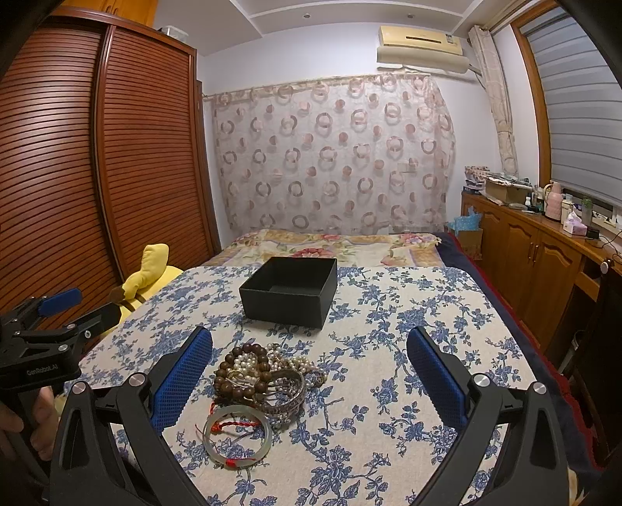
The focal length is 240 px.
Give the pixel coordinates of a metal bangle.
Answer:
(286, 393)

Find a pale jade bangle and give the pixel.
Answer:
(238, 435)

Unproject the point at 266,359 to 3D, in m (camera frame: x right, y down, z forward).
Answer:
(-0.050, 0.111, 0.259)

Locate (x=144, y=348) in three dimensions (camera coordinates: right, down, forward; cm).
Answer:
(-27.0, 13.9, 30.4)

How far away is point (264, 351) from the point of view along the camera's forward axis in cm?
27.3

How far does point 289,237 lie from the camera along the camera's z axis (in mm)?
1613

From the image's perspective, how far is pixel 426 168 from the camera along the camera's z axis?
1.878 meters

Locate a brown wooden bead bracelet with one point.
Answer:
(242, 374)

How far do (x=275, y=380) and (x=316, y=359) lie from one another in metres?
0.064

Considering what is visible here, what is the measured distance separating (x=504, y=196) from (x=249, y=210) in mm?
2290

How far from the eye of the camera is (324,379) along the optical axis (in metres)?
0.250

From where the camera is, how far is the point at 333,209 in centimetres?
222.5

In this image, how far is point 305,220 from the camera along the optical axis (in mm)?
2302

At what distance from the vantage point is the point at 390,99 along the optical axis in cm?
171.2

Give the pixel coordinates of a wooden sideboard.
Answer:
(544, 257)

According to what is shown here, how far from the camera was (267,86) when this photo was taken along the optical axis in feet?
5.981

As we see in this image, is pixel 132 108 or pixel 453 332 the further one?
pixel 132 108

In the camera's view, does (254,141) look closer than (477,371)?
No

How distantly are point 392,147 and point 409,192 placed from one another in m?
0.448

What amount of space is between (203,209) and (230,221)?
1054 mm

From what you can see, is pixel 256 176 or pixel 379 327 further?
pixel 256 176
